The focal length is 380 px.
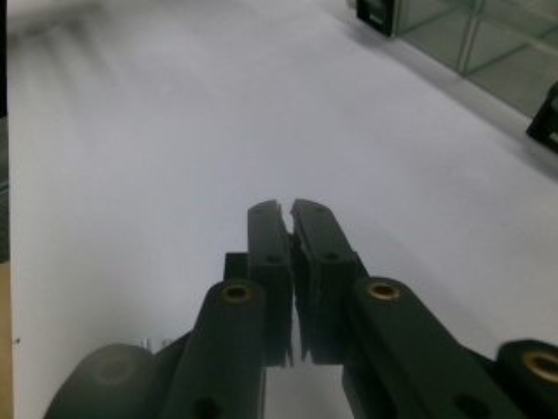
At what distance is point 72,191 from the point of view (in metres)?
0.180

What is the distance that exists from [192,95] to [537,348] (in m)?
0.193

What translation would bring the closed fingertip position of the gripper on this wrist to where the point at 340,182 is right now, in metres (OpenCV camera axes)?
(0.025, -0.017, 0.047)

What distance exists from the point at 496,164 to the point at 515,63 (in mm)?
41

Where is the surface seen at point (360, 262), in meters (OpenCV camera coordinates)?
(0.017, 0.011, 0.081)

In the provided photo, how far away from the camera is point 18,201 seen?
7.17 inches

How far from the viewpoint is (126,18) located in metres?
0.280

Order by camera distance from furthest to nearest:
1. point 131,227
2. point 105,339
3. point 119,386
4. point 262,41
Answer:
point 262,41 > point 131,227 > point 105,339 > point 119,386

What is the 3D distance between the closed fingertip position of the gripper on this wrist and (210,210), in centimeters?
5.7

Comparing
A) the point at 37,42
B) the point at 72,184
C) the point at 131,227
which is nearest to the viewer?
the point at 131,227

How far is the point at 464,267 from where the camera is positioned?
131mm

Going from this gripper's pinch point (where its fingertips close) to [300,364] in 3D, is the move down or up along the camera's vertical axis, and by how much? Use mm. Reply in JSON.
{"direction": "down", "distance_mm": 39}

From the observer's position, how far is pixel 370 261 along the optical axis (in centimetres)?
13.7

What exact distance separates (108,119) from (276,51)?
0.105m

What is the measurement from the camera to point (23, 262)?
0.522ft

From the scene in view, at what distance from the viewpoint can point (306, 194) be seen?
158 millimetres

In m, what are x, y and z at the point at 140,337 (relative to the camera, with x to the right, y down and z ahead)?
(-0.049, 0.046, 0.132)

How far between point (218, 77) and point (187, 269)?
121mm

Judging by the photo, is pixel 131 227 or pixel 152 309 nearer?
pixel 152 309

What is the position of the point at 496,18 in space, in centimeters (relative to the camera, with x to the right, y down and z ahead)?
(8.3, -7.3, 15.0)

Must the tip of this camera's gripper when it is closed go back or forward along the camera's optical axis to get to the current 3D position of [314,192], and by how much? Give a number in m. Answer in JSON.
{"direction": "forward", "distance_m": 0.045}

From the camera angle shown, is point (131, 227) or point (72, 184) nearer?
point (131, 227)

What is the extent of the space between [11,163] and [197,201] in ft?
0.399

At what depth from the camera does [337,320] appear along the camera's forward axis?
7.7 centimetres

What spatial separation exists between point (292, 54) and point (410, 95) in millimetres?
73

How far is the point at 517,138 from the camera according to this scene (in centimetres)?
15.9
